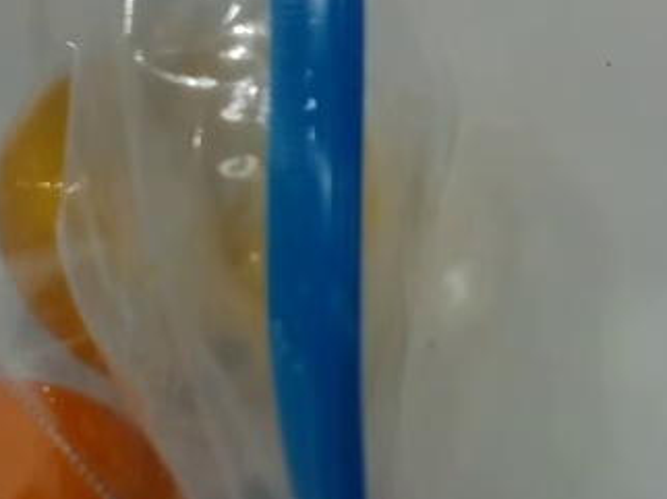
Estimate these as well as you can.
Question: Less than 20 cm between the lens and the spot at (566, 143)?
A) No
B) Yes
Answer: A

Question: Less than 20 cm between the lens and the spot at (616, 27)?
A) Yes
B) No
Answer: B

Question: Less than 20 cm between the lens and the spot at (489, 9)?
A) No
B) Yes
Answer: A

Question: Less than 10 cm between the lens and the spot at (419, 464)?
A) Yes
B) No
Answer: B

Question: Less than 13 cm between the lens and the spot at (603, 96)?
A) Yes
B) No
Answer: B

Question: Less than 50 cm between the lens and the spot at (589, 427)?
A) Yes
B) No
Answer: A

